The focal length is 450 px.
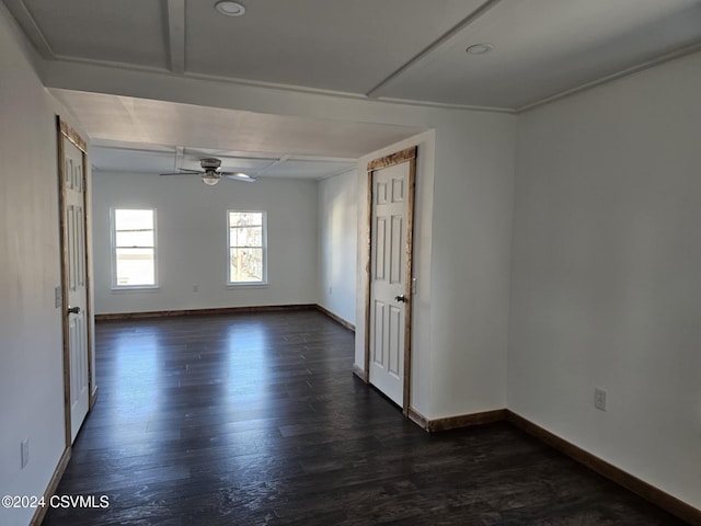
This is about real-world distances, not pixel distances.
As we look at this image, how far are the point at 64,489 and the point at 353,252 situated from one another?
15.9 ft

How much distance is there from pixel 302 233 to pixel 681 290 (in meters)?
6.69

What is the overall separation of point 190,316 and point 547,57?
689 cm

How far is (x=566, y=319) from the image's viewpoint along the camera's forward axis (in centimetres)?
304

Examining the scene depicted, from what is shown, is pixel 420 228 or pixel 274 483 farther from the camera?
pixel 420 228

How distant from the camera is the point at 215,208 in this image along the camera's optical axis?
7934mm

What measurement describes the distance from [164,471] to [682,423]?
2.92m

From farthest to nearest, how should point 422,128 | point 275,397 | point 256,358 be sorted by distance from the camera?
point 256,358 → point 275,397 → point 422,128

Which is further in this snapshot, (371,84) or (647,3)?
(371,84)

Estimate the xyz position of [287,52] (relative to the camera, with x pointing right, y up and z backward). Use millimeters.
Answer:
(-319, 1070, -2305)

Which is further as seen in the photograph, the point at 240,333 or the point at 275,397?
the point at 240,333

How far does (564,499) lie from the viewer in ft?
8.34

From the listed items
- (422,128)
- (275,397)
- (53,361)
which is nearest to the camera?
(53,361)

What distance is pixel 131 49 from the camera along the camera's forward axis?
2.30m

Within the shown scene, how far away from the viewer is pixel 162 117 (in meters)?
2.99

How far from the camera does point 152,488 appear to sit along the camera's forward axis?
2.59m

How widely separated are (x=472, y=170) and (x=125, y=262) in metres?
6.32

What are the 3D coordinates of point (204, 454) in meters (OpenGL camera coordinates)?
(-0.96, -1.25, -2.98)

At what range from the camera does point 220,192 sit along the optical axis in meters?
7.92

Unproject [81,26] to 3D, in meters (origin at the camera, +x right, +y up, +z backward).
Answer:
(-1.21, 1.07, -2.05)

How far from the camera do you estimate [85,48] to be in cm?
230

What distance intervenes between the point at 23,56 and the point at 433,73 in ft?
6.70

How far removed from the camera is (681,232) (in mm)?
2355
